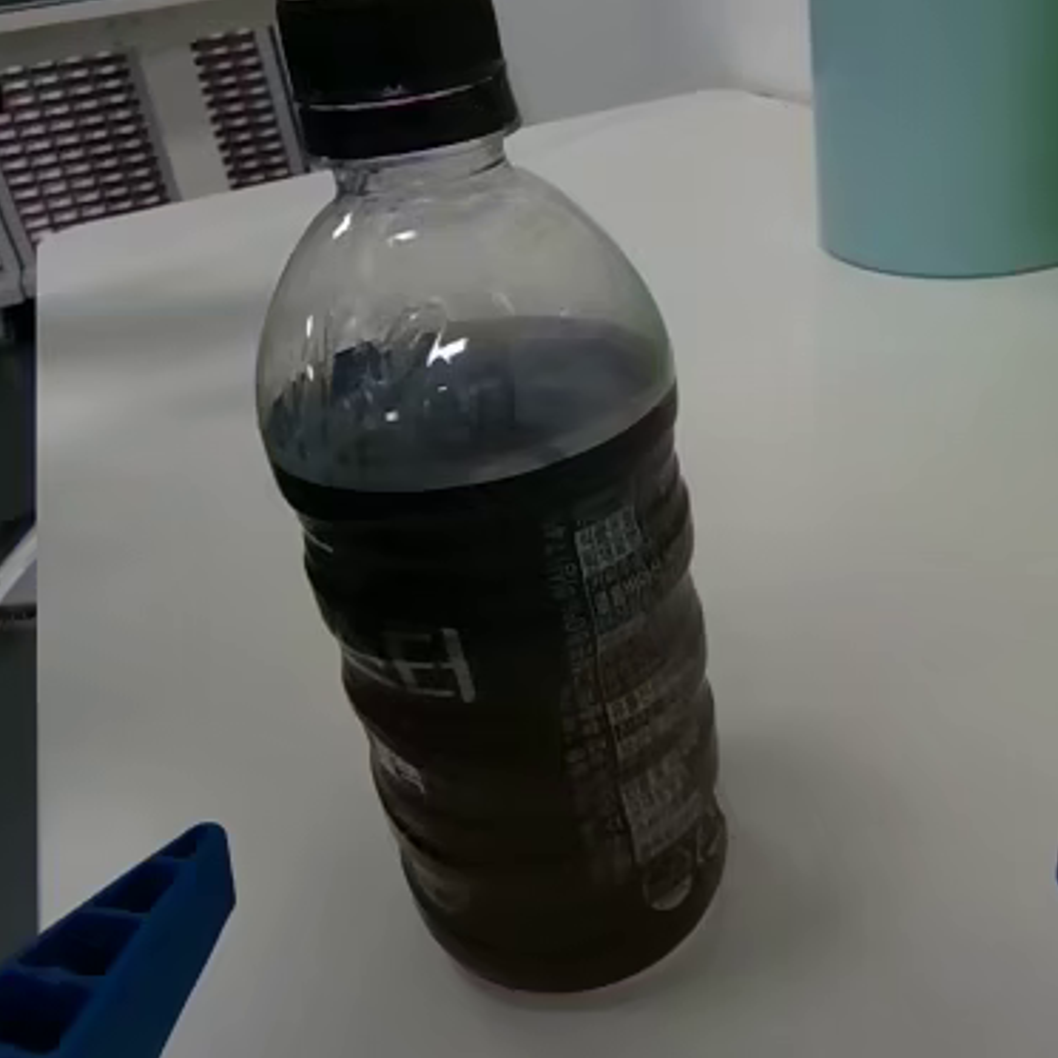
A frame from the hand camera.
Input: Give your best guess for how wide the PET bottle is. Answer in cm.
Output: about 6.3 cm
